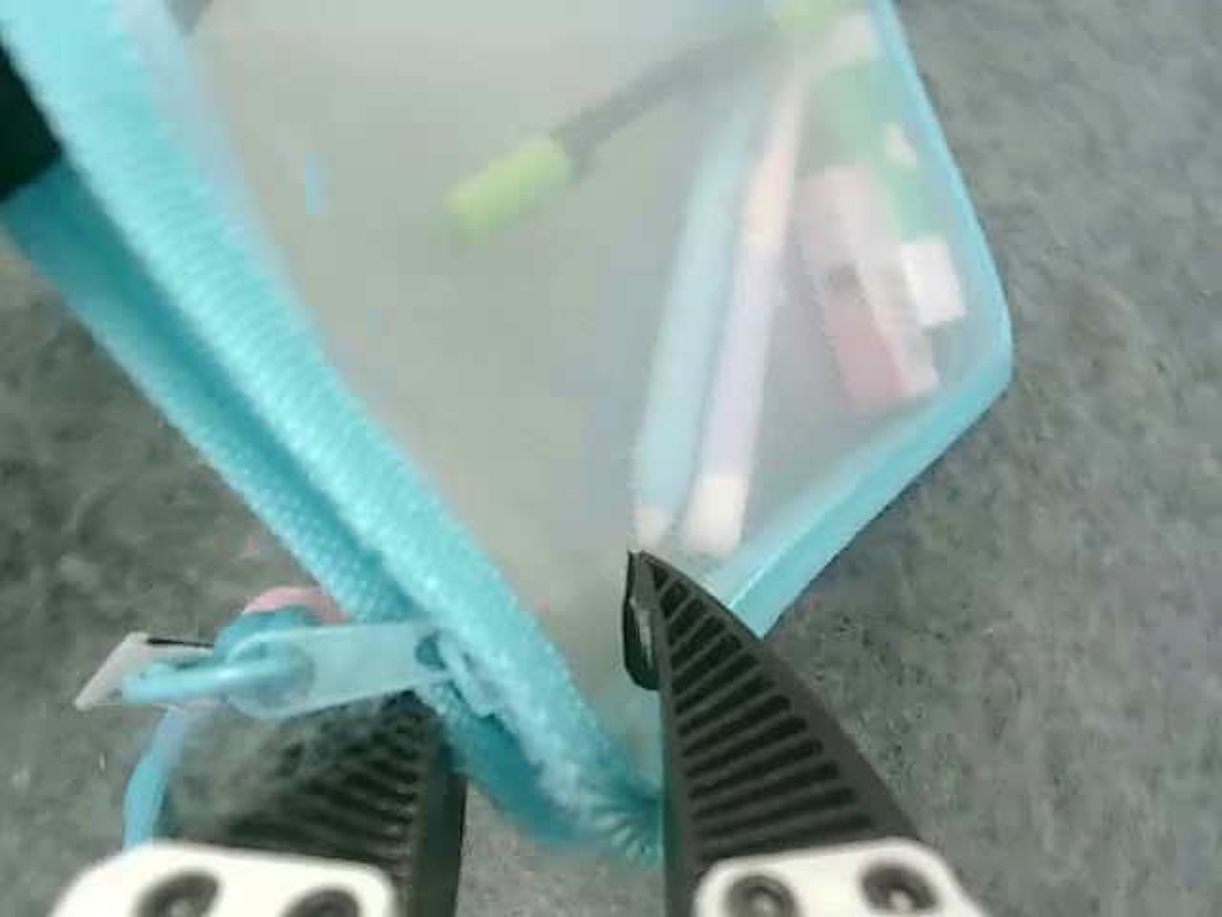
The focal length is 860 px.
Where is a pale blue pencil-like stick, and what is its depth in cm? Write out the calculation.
Pixel: (684, 344)
Endpoints: (665, 306), (720, 317)
Apparent size = √((720 − 665)² + (317 − 306)²) = 56 px
Physical size ≈ 1.4 cm
Distance = focal length × physical size / apparent size = 860 × 1.4 / 56 = 21.5 cm
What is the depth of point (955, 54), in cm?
25.2
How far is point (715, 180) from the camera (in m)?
0.21
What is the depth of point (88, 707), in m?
0.18
